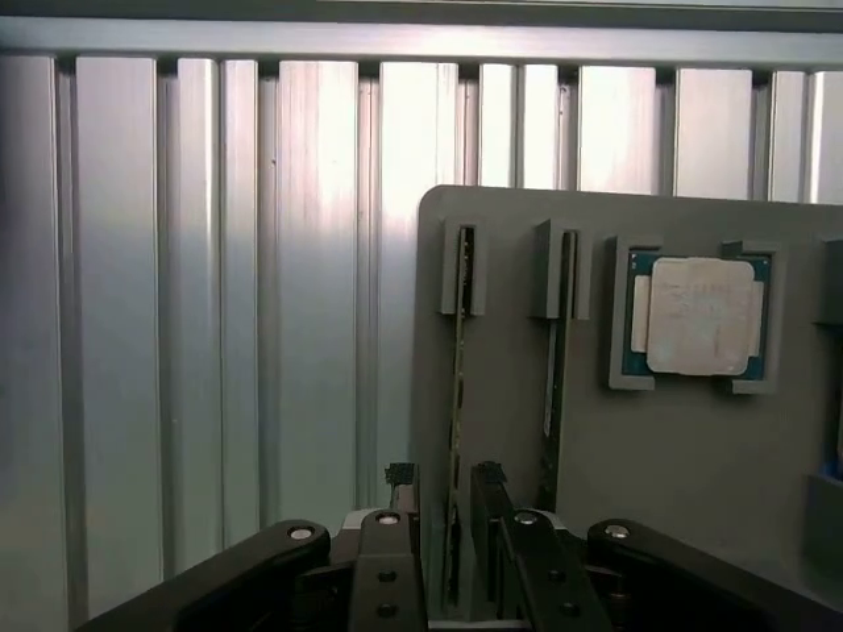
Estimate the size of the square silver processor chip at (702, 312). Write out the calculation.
Real size ≈ 4.3 cm
Endpoints: (702, 258), (702, 374)
Size in pixels = 374 − 258 = 116 px
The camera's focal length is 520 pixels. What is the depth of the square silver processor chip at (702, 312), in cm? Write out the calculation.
Distance from the camera = focal length × real size ÷ size in pixels = 520 × 4.3 ÷ 116 = 19.3 cm
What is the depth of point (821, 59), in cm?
20.9
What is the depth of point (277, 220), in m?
0.208
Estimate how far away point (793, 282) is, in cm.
20.4
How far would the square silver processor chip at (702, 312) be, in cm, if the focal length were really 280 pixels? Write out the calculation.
Distance from the camera = focal length × real size ÷ size in pixels = 280 × 4.3 ÷ 116 = 10.4 cm
